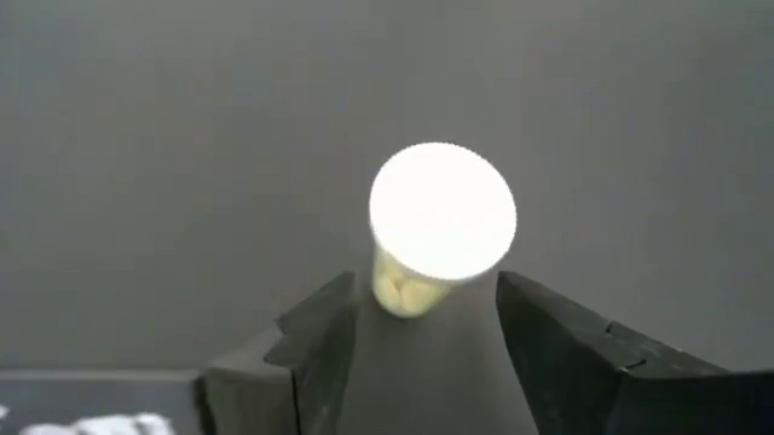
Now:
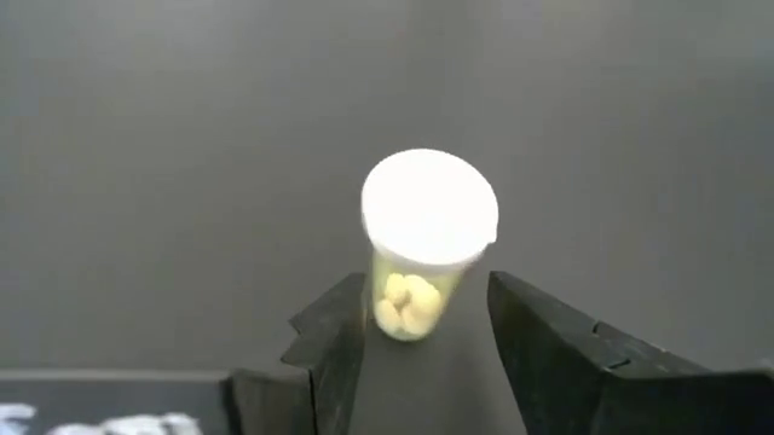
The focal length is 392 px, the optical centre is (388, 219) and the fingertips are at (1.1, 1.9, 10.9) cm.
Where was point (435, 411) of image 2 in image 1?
[439, 386]
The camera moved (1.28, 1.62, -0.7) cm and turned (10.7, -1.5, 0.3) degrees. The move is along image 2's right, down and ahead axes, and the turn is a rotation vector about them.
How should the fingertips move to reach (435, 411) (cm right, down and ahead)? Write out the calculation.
Same point in image 1: (439, 386)
Lens distortion: small
With the camera's turn undone = (439, 386) rotated by (-10.7, 1.5, -0.3) degrees = (457, 482)
Parallax in y = 482 − 411 = 71 px
Pixels from centre = 482 − 219 = 263 px
Depth = (focal length × move down − pixels from centre × move ahead) / parallax = (392 × 1.62 − 263 × (-0.7)) / 71 = (635.04 − (-184.1)) / 71 = 819.14 / 71 = 11.5 cm
Right of the camera = (x − centre x) × depth / focal length = (435 − 388) × 11.5 / 392 = 1.4 cm
Down from the camera = (y − centre y) × depth / focal length = (411 − 219) × 11.5 / 392 = 5.6 cm
From the fingertips = (right, down, depth) − fingertips = (1.4, 5.6, 11.5) − (1.1, 1.9, 10.9) = (0.3, 3.7, 0.6) cm
Is that point where the fingertips would close? no
